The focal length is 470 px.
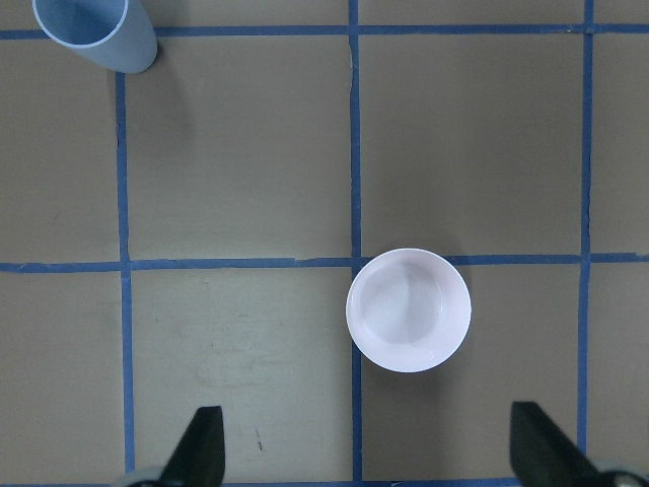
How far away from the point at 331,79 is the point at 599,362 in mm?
408

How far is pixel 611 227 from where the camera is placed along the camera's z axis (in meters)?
0.491

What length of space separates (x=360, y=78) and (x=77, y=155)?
11.76 inches

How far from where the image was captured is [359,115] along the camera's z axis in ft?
1.582

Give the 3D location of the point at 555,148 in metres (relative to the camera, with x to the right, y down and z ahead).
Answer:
(0.228, -0.096, 0.485)

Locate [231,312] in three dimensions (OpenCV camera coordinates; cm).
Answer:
(-10.5, 7.4, 49.4)

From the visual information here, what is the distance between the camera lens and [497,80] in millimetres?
479

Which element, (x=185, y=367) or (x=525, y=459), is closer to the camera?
(x=525, y=459)

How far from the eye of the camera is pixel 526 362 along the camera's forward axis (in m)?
0.500

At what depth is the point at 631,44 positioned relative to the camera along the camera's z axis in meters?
0.477

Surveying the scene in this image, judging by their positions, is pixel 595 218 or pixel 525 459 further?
pixel 595 218

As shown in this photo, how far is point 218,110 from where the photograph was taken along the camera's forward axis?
0.481 metres

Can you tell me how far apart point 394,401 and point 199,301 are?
0.231 meters

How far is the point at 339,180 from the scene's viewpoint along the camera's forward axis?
0.487m

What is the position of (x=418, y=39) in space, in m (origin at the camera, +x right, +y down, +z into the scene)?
(0.086, -0.204, 0.476)

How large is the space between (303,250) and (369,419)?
0.193 metres

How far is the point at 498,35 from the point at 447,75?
0.064 metres

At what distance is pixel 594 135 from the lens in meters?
0.484

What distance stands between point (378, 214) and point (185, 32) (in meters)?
0.267

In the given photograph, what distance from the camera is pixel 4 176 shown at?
19.05 inches

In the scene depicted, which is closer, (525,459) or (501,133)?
(525,459)
